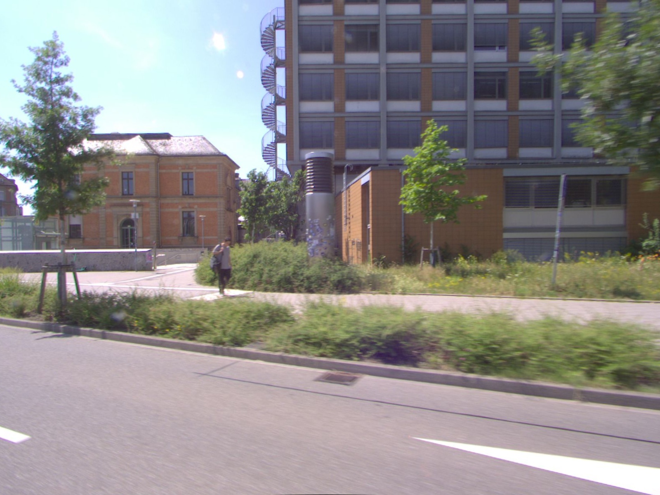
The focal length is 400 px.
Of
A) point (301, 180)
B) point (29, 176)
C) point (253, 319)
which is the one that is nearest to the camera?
point (253, 319)

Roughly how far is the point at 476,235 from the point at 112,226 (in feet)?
125

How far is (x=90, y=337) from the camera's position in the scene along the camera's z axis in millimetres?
7452

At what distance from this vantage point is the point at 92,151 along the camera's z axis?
9.21 metres

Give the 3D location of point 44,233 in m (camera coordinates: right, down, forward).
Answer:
(-24.80, -1.20, 34.72)

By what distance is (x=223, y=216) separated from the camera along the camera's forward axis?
43500mm

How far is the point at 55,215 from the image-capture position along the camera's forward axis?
387 inches

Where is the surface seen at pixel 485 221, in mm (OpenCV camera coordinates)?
(7508, -1183, 19736)

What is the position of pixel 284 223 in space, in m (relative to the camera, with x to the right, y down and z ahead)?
(-3.12, -1.53, 27.35)

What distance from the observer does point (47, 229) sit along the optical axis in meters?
35.6

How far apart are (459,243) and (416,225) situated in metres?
2.23

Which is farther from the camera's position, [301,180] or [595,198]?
[301,180]

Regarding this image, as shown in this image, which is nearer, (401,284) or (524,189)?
(401,284)

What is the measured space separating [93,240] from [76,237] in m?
2.04

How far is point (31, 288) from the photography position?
36.8 feet

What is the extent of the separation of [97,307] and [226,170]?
38.3m

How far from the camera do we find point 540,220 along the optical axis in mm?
19882

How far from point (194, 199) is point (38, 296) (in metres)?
34.9

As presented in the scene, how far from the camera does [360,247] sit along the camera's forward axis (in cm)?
2263

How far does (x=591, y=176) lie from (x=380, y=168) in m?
10.1

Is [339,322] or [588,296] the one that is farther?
[588,296]

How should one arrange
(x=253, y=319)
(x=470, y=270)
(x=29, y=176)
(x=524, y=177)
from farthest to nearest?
(x=524, y=177)
(x=470, y=270)
(x=29, y=176)
(x=253, y=319)

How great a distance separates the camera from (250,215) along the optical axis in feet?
67.4
